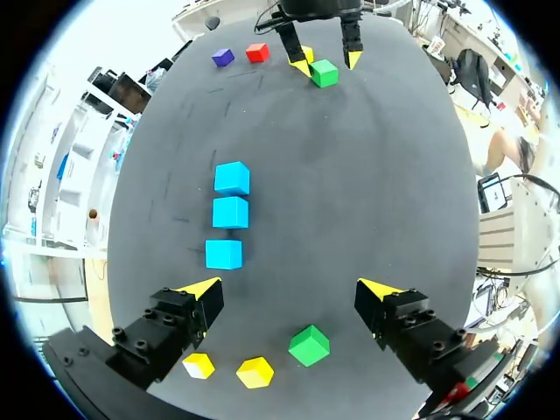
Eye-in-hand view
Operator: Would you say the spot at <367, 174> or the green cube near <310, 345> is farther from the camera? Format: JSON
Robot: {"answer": "spot at <367, 174>"}
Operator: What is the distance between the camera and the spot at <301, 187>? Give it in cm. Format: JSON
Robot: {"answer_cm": 20.2}
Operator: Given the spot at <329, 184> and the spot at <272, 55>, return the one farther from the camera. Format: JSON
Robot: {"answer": "spot at <272, 55>"}
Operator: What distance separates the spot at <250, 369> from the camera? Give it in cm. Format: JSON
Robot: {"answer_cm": 15.0}
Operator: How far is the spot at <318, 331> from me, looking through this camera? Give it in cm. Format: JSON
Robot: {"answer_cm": 17.0}
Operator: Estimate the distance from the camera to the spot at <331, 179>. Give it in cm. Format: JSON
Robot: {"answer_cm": 19.8}
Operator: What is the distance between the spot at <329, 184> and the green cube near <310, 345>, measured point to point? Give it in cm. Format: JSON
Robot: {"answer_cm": 17.0}
